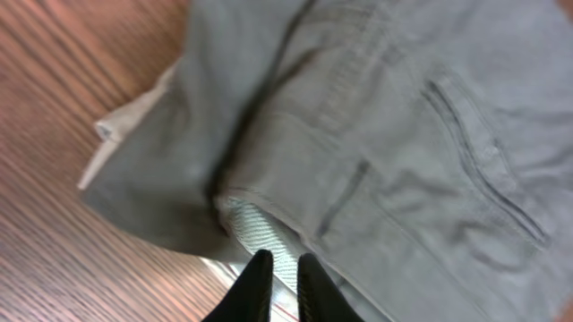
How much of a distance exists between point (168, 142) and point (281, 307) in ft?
0.41

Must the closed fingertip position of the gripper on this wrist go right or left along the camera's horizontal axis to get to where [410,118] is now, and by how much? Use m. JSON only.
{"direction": "right", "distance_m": 0.070}

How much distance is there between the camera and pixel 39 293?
156 mm

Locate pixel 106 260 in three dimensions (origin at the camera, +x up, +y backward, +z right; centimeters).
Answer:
(-5.7, -16.6, -10.5)

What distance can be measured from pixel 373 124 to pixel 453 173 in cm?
6.3

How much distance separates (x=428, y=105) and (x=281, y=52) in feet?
0.30

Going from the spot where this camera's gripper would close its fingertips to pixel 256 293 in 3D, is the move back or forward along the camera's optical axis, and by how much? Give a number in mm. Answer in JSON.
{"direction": "back", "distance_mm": 29}

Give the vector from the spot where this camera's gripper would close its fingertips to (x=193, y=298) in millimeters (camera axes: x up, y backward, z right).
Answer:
(-53, -88, -59)

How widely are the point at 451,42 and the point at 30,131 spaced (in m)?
0.24

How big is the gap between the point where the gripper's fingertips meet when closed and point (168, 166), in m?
0.06

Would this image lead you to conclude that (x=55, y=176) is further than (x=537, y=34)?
No

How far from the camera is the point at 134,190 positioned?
114 millimetres

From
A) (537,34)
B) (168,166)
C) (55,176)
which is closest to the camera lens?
(168,166)

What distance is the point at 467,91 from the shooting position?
0.17 meters

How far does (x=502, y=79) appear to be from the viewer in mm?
187

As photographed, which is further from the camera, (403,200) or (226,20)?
(403,200)

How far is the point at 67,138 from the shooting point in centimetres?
15.9

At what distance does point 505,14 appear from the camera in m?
0.19

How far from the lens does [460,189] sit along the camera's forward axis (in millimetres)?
173

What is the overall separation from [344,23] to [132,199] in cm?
12.7

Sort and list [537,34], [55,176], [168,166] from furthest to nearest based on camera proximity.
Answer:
[537,34], [55,176], [168,166]

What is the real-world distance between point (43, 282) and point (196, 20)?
16.0 cm

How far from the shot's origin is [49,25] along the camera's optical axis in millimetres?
156

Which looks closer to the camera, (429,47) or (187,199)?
(187,199)

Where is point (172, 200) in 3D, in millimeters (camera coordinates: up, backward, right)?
(-16, -119, -48)

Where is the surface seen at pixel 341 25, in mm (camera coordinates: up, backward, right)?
(69, -146, 27)

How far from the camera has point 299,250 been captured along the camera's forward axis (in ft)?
0.44
